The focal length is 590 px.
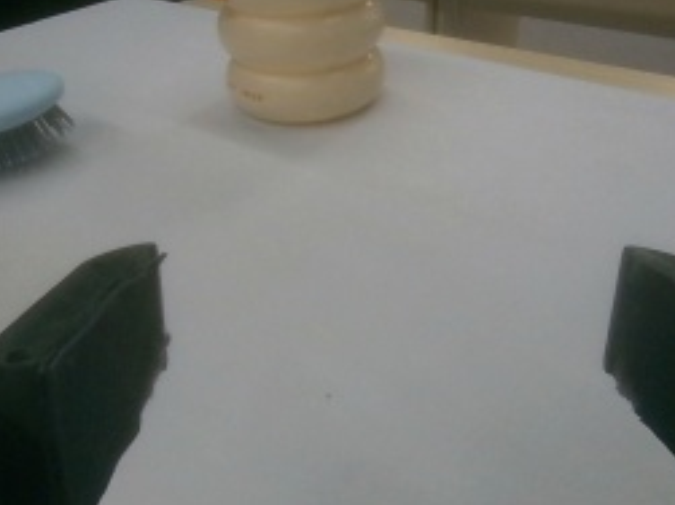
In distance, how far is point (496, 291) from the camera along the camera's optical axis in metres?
0.236

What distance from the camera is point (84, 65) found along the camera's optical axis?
0.459m

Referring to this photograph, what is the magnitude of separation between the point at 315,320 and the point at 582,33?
5.607 feet

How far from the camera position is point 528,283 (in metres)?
0.239

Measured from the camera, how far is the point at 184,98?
40.0 centimetres

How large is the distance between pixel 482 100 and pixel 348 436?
0.264m

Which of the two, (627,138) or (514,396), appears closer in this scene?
(514,396)

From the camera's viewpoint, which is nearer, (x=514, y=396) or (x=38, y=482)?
(x=38, y=482)

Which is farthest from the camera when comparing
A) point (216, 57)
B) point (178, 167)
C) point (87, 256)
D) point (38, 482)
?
point (216, 57)

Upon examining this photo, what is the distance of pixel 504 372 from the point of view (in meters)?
0.205

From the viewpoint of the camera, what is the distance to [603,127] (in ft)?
1.126

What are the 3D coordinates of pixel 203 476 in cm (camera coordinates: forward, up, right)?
(17.7, -6.8, -4.1)

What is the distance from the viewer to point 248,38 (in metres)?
0.334

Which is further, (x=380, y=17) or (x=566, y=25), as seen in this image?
(x=566, y=25)

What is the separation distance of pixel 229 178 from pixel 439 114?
140 mm

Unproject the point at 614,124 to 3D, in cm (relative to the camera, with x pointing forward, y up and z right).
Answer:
(34.5, 7.6, 16.4)

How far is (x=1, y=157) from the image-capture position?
1.114 ft

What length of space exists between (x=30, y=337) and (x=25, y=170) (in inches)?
11.92

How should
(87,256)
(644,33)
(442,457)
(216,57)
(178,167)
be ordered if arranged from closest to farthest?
1. (442,457)
2. (87,256)
3. (178,167)
4. (216,57)
5. (644,33)

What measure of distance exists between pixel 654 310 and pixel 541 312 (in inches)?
5.74

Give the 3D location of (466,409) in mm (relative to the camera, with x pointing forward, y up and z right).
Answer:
(193, -51, 42)

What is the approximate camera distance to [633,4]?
1.525 metres

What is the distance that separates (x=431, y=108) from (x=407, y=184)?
0.303 feet
